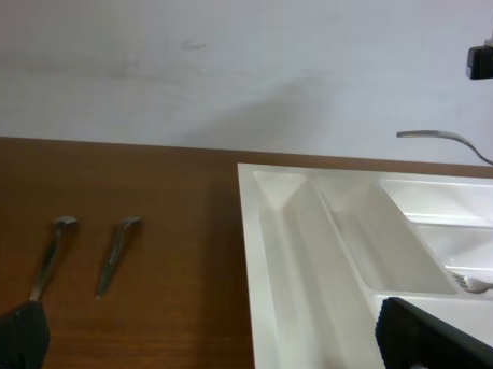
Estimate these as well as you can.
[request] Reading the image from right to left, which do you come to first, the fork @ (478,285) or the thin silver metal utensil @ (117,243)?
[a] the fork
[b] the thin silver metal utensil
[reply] a
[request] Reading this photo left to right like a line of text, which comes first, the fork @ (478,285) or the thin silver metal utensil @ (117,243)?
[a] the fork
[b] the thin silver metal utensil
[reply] b
